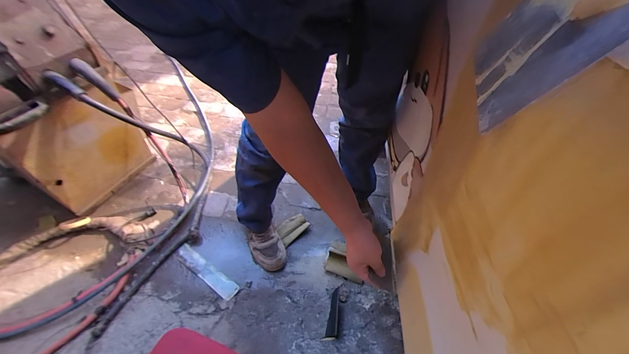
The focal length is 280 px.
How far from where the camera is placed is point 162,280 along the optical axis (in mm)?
926

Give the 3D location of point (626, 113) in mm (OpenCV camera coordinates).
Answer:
(177, -36, 159)

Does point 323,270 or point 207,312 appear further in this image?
point 323,270

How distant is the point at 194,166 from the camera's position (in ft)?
4.178

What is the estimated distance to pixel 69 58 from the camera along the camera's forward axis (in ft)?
2.854

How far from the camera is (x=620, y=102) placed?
0.163 m

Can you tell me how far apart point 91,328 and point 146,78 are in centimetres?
154.5

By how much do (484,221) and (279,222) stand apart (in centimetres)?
84.8

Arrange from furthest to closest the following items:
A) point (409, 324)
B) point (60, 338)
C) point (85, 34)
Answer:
point (85, 34) → point (60, 338) → point (409, 324)

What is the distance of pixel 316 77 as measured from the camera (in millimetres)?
626

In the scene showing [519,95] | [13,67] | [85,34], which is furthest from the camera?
[85,34]

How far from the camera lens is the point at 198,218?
1.096 m

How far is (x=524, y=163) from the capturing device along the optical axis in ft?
0.762

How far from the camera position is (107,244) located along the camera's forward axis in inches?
42.48

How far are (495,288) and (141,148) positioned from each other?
1.408 m

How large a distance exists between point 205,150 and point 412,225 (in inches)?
43.09

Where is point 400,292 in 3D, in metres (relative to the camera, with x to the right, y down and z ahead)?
(0.173, 0.232, 0.565)

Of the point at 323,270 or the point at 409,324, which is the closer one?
the point at 409,324

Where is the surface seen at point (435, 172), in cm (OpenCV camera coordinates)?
(19.8, -0.8, 46.0)

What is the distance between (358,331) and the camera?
0.829 meters

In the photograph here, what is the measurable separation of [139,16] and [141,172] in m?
1.231

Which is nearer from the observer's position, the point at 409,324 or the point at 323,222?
the point at 409,324

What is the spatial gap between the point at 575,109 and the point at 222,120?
1.496 metres
